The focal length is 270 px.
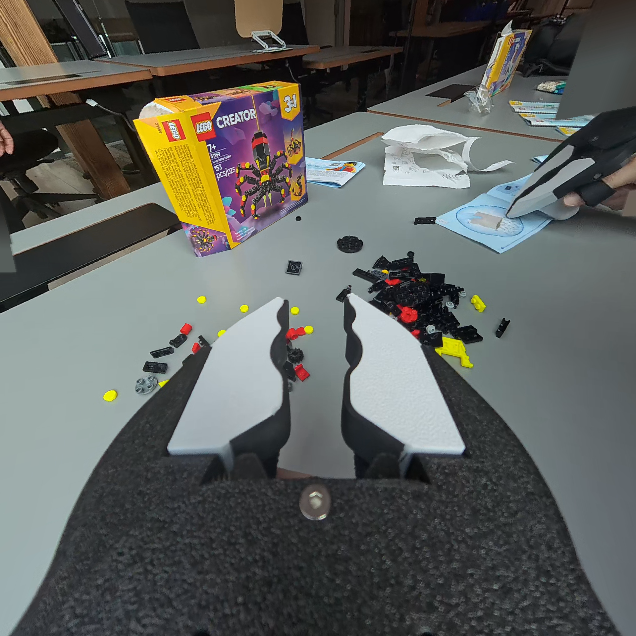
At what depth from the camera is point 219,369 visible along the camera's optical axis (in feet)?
0.271

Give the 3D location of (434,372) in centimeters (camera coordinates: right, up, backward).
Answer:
(3.6, -1.7, -8.2)

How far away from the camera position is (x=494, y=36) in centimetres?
385.3

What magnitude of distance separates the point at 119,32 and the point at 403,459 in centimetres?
428.3

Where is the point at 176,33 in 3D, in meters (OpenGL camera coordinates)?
(-1.103, 2.208, -2.074)

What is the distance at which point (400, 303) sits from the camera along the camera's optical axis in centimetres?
25.2

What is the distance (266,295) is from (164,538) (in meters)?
0.244

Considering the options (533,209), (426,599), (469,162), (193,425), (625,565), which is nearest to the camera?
(426,599)

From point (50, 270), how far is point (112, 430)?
24.8cm

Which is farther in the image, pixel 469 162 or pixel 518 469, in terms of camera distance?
pixel 469 162

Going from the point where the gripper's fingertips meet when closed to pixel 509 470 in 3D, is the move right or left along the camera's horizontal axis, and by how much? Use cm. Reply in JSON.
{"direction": "right", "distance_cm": 4.2}

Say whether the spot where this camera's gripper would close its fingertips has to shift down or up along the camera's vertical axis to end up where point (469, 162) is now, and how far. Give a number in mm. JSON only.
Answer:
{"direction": "up", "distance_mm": 261}

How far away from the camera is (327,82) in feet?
7.196

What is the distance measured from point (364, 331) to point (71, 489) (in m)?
0.210

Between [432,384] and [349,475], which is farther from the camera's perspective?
[349,475]

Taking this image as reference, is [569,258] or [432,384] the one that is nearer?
[432,384]

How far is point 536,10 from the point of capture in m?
4.530

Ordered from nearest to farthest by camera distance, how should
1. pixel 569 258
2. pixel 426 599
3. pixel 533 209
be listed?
pixel 426 599 → pixel 569 258 → pixel 533 209

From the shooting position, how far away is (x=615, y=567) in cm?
13.8

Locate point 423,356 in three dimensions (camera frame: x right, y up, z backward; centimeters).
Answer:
(3.5, -1.3, -8.9)

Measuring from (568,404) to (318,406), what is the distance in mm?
183

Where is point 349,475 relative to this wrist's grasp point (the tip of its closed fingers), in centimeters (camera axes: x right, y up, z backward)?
(2.1, -10.9, -2.5)

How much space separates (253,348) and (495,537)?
7.5cm

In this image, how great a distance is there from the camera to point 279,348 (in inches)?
3.87

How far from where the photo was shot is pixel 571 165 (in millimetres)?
313

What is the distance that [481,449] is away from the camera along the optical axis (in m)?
0.062

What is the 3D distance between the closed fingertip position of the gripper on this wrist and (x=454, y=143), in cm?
48.5
